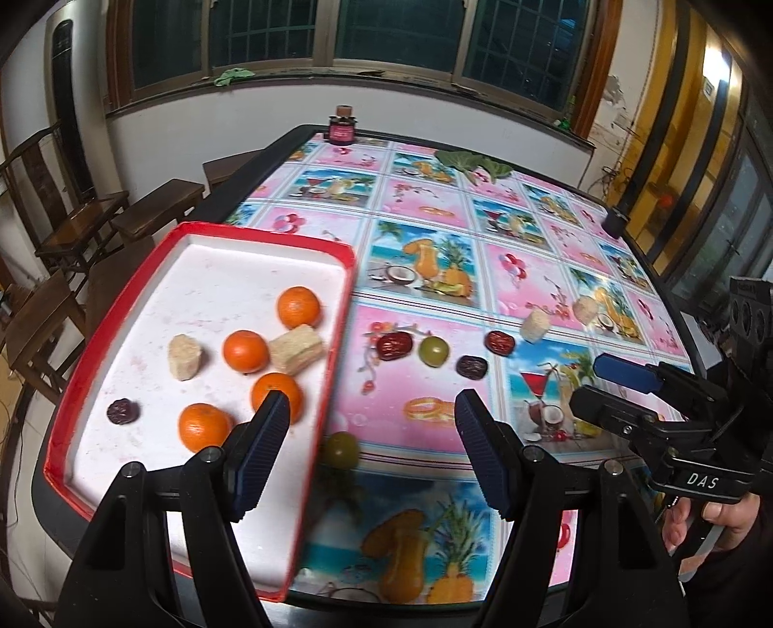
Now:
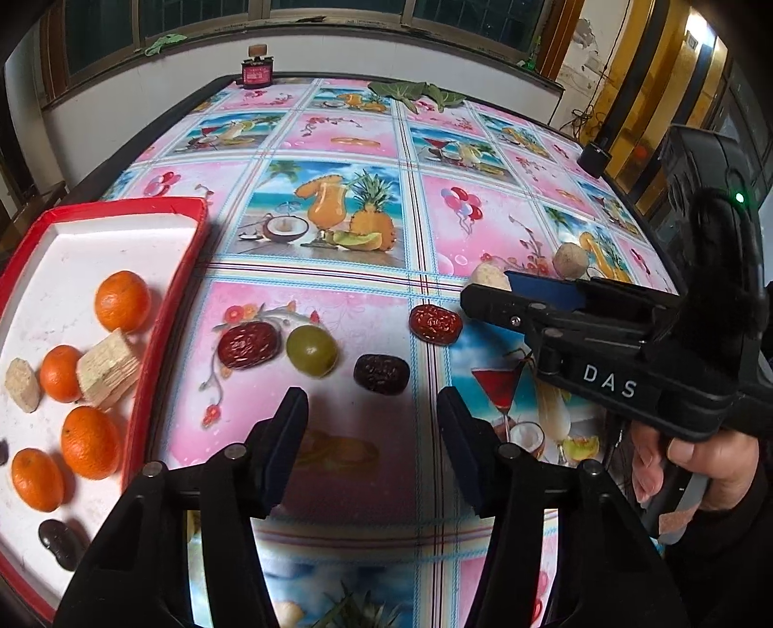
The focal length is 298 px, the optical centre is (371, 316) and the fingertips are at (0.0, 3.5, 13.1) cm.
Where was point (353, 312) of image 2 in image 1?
[451, 333]
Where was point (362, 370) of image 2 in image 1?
[461, 365]
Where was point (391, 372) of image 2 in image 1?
[479, 367]
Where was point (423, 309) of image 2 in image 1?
[494, 334]
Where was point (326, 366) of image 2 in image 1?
[443, 360]
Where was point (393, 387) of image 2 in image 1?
[479, 375]
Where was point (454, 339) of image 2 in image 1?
[510, 353]
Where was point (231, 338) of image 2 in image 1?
[385, 340]
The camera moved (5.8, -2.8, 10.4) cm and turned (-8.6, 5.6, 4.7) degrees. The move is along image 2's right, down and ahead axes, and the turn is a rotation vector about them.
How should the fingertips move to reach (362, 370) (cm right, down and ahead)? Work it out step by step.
Same point in image 1: (461, 365)
Lens distortion: too large to triangulate
Depth by eye ≈ 14.0 cm
Right of the camera = (x − centre x) × depth ÷ focal length = (362 − 371) × 14.0 ÷ 298 = -0.4 cm
Down from the camera = (y − centre y) × depth ÷ focal length = (370 − 316) × 14.0 ÷ 298 = 2.5 cm
Offset = (right, down, depth) − fingertips = (-0.4, 2.5, 14.0) − (0.0, 3.5, 13.1) = (-0.4, -1.0, 0.9) cm
Between the fingers? maybe
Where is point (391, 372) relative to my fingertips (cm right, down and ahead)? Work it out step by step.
Same point in image 1: (479, 367)
Lens distortion: small
Without the rotation = (479, 367) rotated by (8.6, -5.6, -4.7) degrees = (448, 314)
Shift in y = 314 − 372 = -58 px
Pixels from centre = 314 − 316 = -2 px
Depth = (focal length × move down − pixels from centre × move ahead) ÷ shift = (298 × (-2.8) − (-2) × 10.4) ÷ (-58) = (-834.4 − (-20.8)) ÷ (-58) = -813.6 ÷ (-58) = 14.0 cm
Right of the camera = (x − centre x) × depth ÷ focal length = (391 − 371) × 14.0 ÷ 298 = 0.9 cm
Down from the camera = (y − centre y) × depth ÷ focal length = (372 − 316) × 14.0 ÷ 298 = 2.6 cm
Offset = (right, down, depth) − fingertips = (0.9, 2.6, 14.0) − (0.0, 3.5, 13.1) = (0.9, -0.9, 0.9) cm
Between the fingers? maybe
